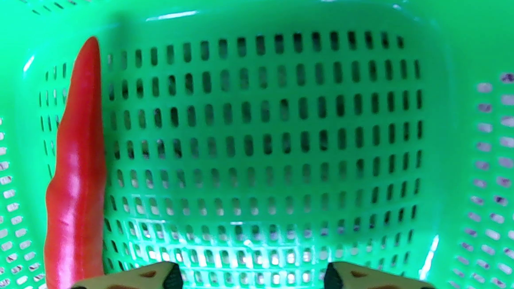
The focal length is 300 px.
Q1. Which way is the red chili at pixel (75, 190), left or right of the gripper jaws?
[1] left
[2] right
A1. [1] left

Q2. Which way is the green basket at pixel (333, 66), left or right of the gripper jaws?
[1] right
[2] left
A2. [1] right

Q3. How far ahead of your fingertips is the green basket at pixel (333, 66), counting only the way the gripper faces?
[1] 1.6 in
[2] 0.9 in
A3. [1] 1.6 in

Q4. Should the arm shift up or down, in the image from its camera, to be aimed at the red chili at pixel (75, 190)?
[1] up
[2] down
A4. [1] up

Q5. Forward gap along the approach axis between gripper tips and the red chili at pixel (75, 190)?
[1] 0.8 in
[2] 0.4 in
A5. [2] 0.4 in

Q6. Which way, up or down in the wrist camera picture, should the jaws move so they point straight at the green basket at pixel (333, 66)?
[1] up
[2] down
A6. [1] up

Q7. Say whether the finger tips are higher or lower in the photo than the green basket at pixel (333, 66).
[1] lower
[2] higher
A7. [1] lower

